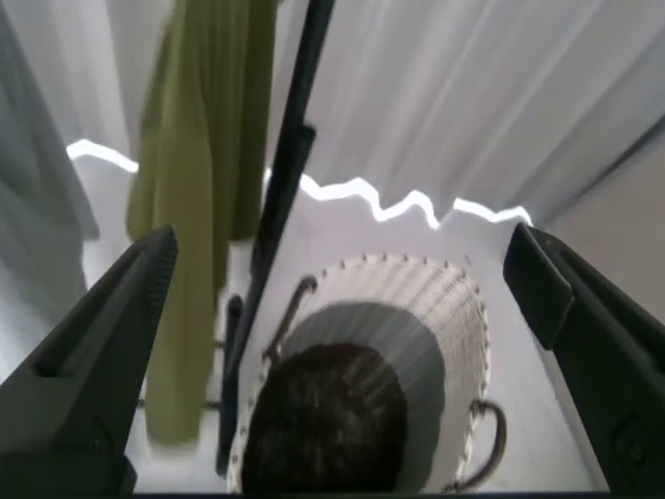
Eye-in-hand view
camera range to the spot at pixel x=315, y=358 = 0.970 metres
camera range to the spot at pixel x=529, y=115 = 1.210 metres
sensor-to-spot at pixel x=534, y=361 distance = 1.325 metres
camera range to the spot at pixel x=212, y=449 = 0.934 metres
depth to the spot at pixel x=87, y=94 = 1.079 metres
camera-to-spot at pixel x=391, y=221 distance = 1.480 metres
